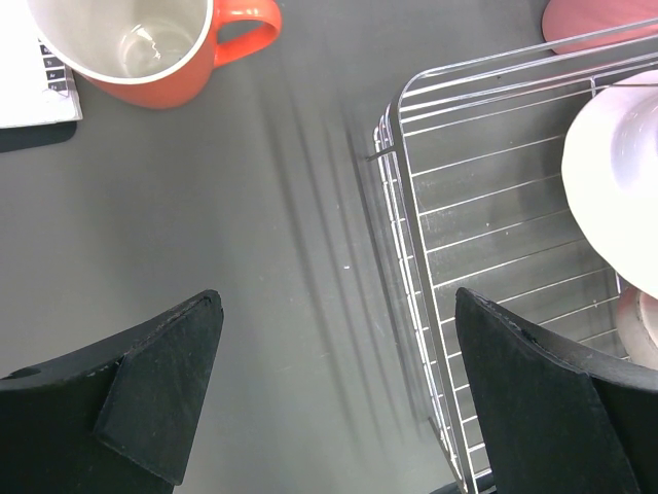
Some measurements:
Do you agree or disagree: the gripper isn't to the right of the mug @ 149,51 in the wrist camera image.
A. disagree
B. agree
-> A
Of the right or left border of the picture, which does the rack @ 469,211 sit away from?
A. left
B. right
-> A
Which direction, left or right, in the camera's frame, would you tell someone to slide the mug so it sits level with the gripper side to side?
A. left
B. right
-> B
